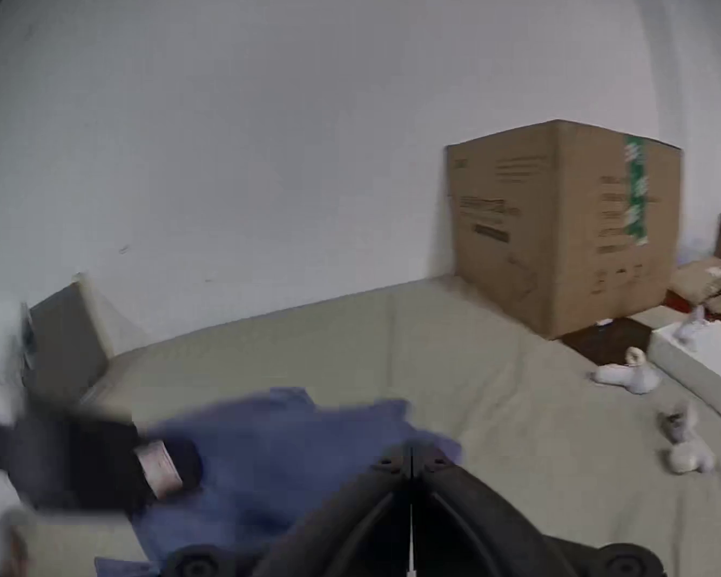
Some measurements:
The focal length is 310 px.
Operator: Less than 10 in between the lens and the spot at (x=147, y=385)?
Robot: no
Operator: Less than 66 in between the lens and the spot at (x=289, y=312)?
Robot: yes
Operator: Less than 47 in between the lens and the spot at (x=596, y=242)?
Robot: yes
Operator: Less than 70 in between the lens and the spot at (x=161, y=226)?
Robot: yes
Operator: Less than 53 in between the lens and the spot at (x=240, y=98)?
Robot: yes
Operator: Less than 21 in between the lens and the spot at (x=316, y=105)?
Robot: no
